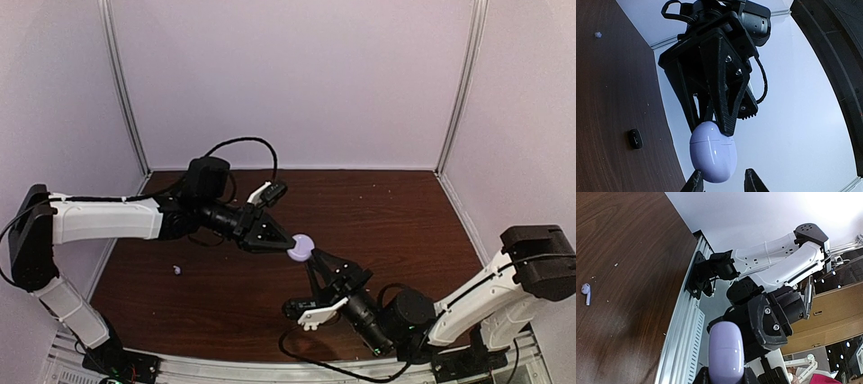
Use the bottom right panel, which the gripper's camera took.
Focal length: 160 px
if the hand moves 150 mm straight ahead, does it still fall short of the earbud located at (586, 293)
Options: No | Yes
No
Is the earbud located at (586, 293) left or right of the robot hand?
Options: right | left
left
